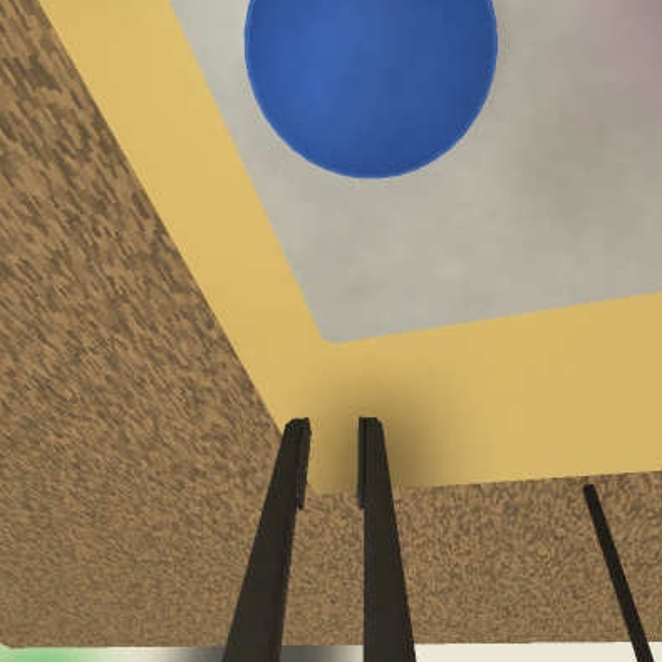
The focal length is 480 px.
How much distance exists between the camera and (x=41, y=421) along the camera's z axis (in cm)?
230.1

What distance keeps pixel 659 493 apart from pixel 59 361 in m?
2.700

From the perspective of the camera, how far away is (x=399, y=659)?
74 mm

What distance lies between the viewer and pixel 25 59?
1.175 m

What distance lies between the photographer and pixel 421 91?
0.355 m

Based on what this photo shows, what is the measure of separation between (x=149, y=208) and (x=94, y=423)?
1.238 metres

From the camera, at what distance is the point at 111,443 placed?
237.6cm

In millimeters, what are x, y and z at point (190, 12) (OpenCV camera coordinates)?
(-104, -236, 341)

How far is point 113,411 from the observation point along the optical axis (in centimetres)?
219.5

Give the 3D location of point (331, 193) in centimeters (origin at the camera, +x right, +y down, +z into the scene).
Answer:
(0.1, -12.8, 43.3)

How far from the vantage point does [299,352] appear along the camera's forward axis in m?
0.591

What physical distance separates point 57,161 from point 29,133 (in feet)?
0.307

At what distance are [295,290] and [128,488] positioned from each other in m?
2.515

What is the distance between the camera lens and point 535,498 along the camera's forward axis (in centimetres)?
238.1

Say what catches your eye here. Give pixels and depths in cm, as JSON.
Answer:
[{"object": "bowl", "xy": [371, 41], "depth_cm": 33.6}]
